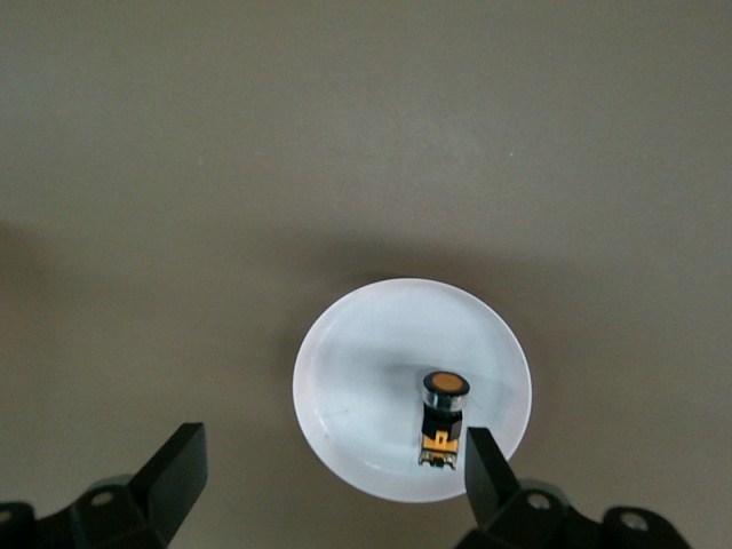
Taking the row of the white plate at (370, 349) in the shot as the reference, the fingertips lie below it.
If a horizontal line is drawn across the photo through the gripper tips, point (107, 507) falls below it.
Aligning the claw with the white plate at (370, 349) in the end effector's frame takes 14 mm right and 21 mm down.
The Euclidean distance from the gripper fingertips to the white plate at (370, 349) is 193 mm.
